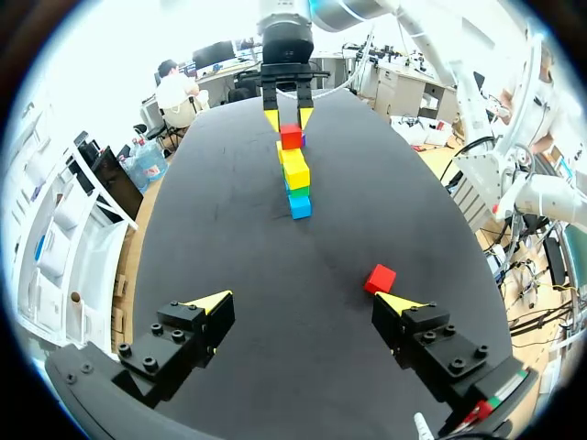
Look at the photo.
In a NumPy image array indexed as img[row, col] with row 0 at the top, is the row index of the yellow cube near (296, 170) smaller than that of the red cube near (380, 281)? Answer: yes
If the image is revealed gradually from the bottom up, which of the red cube near (380, 281) or the blue cube near (300, 205) appears last? Answer: the blue cube
